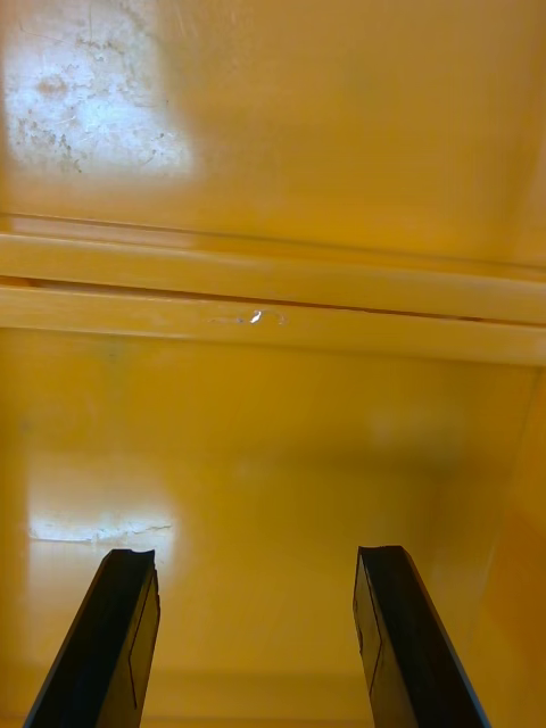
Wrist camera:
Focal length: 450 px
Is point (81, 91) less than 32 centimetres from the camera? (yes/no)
Yes
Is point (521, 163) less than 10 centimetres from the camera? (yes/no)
No
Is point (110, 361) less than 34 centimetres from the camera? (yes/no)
Yes
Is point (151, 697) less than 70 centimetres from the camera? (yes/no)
Yes
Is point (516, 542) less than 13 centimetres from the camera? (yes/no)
No
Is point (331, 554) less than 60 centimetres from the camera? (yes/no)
Yes
